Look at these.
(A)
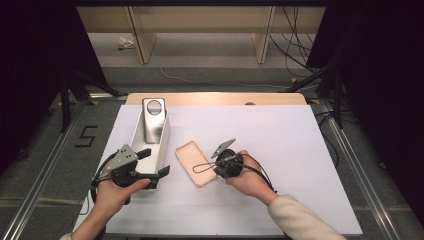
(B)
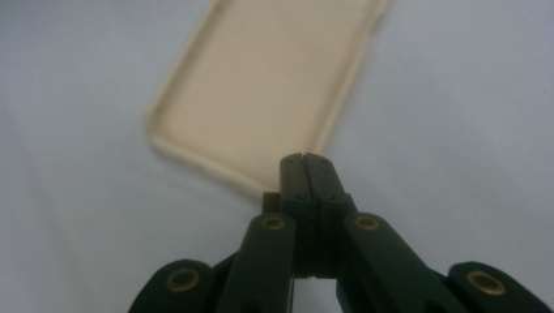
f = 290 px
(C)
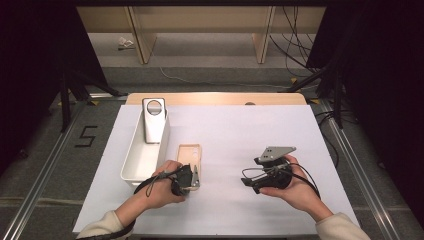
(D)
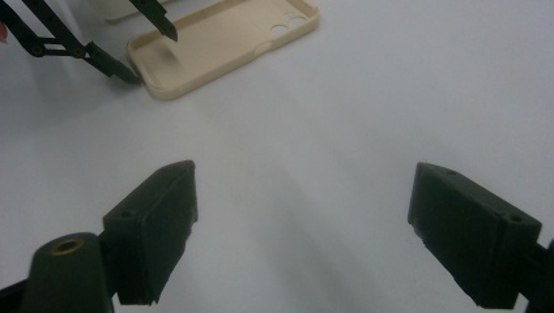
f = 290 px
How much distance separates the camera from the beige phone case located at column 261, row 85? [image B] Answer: 14.6 centimetres
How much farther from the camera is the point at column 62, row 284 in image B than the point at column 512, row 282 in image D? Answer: 5.7 centimetres
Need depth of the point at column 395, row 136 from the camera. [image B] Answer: 14.0 centimetres
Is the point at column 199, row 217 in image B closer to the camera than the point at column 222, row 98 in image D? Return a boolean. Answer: True
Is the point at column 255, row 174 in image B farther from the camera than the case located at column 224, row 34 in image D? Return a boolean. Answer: False
